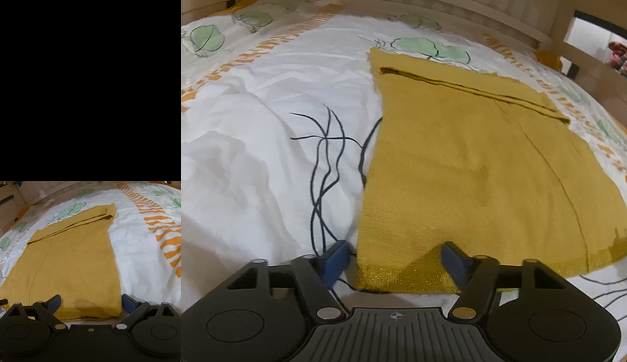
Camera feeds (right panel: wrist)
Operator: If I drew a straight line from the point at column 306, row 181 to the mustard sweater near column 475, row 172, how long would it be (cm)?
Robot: 14.0 centimetres
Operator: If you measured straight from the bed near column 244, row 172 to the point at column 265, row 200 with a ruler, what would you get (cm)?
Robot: 2.9 centimetres
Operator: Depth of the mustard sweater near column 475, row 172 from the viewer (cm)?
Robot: 19.6 centimetres
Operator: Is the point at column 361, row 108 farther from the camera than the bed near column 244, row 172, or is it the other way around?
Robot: the point at column 361, row 108
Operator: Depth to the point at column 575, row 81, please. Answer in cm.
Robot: 96.1 centimetres
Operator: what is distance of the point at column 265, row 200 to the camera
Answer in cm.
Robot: 12.9 centimetres
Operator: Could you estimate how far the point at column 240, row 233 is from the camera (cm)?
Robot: 10.0 centimetres
